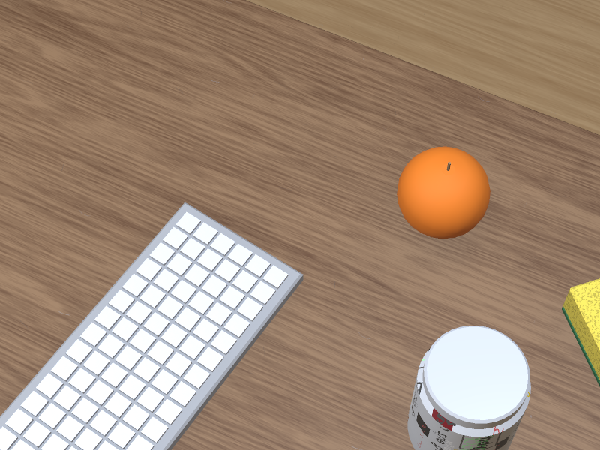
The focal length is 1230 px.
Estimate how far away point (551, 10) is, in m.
2.264
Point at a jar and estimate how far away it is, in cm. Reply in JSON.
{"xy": [469, 391], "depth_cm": 91.2}
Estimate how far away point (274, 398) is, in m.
1.033
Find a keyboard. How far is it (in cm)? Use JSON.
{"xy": [154, 343], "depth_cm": 104.2}
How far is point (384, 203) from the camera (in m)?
1.130
